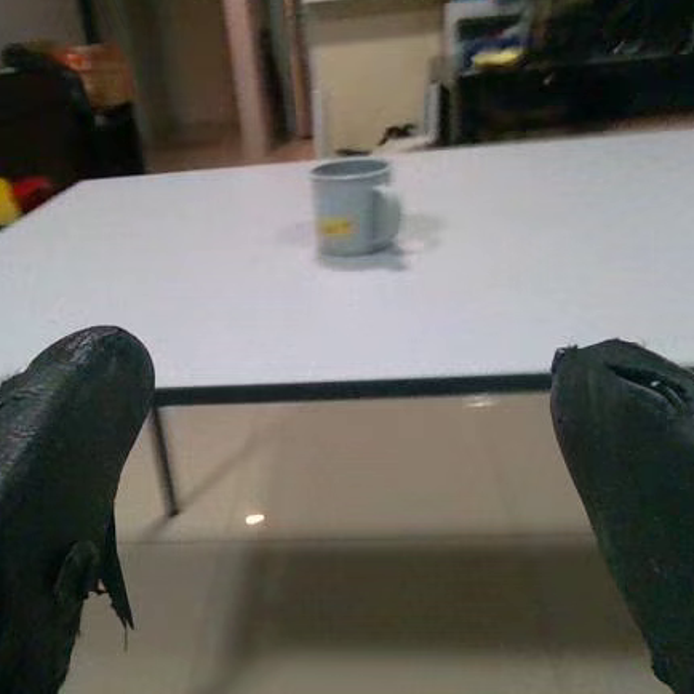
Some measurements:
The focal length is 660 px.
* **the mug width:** 78 mm
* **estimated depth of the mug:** 593 mm
